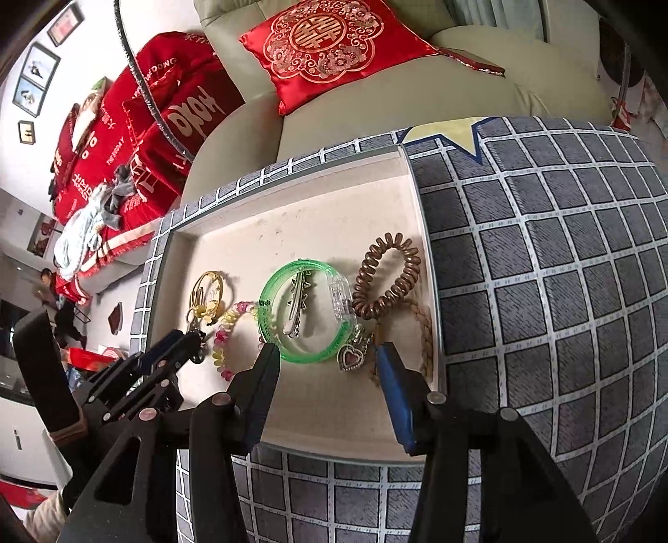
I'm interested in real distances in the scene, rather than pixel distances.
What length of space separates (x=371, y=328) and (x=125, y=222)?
1.22 m

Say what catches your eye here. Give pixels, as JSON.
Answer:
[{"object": "coiled brown hair tie", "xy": [386, 275]}]

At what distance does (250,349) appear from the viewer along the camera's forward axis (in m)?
0.20

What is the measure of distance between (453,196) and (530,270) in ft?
0.27

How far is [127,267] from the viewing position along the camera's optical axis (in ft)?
4.26

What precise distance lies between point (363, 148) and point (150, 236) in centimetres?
107.3

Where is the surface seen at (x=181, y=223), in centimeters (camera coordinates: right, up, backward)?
(-18.0, 7.6, -27.4)

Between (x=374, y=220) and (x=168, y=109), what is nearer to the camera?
(x=374, y=220)

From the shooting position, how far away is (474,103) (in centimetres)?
27.7

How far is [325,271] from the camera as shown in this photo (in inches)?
7.27

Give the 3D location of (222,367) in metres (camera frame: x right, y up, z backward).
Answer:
(-0.094, -0.074, -0.210)

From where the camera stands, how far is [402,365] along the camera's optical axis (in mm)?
98

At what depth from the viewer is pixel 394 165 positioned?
18.5 cm

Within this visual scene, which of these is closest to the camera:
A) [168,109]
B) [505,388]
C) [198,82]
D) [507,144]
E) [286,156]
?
[505,388]

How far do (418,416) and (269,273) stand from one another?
0.585 ft

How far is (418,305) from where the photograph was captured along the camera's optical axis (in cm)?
15.9

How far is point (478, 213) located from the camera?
0.16 metres

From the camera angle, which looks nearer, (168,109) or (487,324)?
(487,324)
